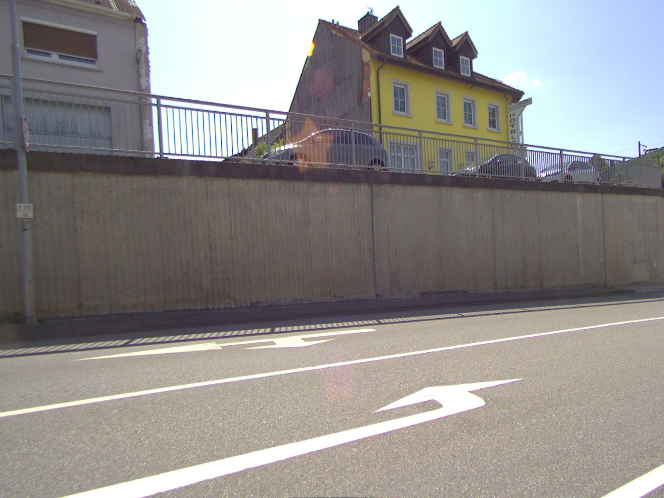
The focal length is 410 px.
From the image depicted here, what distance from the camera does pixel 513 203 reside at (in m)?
14.4

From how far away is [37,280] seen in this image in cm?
762

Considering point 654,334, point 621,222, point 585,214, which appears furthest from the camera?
point 621,222

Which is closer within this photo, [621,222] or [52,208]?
[52,208]

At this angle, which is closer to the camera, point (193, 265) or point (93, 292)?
point (93, 292)

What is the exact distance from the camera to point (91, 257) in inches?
317

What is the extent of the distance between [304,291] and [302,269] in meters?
0.55

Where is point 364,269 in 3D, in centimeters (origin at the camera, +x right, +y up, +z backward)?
(92, -54, -1126)

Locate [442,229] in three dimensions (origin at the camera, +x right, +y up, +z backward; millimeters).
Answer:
(3450, 594, -12701)

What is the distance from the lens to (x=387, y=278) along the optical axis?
11626 millimetres

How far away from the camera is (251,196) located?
964cm

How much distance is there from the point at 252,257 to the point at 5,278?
4566 mm

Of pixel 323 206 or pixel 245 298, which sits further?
pixel 323 206

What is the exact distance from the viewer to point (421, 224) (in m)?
12.3

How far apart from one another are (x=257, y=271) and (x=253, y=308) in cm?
94

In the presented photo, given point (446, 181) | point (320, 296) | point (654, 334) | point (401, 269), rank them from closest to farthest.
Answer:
point (654, 334) < point (320, 296) < point (401, 269) < point (446, 181)

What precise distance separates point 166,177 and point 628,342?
9171 mm

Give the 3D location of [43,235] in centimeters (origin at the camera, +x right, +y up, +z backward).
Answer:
(-533, 24, -765)

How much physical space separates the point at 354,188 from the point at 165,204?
481cm

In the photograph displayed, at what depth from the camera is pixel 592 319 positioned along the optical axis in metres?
8.96

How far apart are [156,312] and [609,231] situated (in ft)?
60.5

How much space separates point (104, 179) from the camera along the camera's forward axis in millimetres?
8171

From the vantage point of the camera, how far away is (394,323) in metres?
8.18
